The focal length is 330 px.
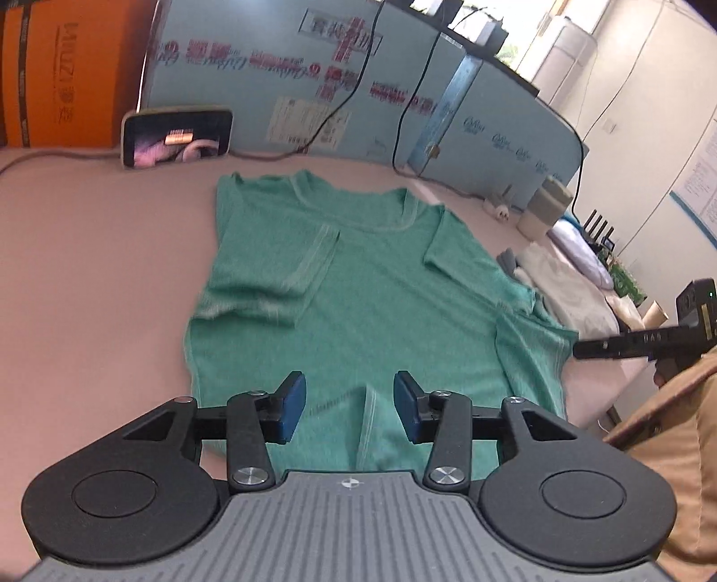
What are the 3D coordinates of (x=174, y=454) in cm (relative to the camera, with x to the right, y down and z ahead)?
(-3.9, 3.5, 6.3)

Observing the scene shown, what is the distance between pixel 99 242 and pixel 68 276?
47 mm

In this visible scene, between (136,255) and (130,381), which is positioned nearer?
(130,381)

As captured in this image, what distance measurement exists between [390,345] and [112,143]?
42.9 centimetres

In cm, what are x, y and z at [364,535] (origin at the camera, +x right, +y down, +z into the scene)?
(0.3, 3.9, 4.5)

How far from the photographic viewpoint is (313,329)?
270mm

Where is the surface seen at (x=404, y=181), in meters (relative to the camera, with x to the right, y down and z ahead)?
(0.104, -0.214, 0.584)

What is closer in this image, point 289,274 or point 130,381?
point 130,381

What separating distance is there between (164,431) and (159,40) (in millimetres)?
403

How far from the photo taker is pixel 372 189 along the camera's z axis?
504mm

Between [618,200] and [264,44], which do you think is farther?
[618,200]

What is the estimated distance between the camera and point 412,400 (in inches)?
4.22

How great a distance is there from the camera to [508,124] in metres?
0.577

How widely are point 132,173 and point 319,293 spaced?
0.893 ft

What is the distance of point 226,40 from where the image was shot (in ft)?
0.956

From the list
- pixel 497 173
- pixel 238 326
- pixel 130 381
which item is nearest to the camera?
pixel 130 381

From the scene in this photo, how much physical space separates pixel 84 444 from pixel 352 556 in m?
0.192

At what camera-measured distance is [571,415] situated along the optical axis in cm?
32.7

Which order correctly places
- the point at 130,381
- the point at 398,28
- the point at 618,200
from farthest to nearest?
1. the point at 618,200
2. the point at 398,28
3. the point at 130,381

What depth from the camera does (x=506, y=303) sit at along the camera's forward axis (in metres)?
0.411

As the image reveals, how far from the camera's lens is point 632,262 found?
152.3 cm

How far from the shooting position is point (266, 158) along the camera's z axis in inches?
17.42

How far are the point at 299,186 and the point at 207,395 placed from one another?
28.8 cm
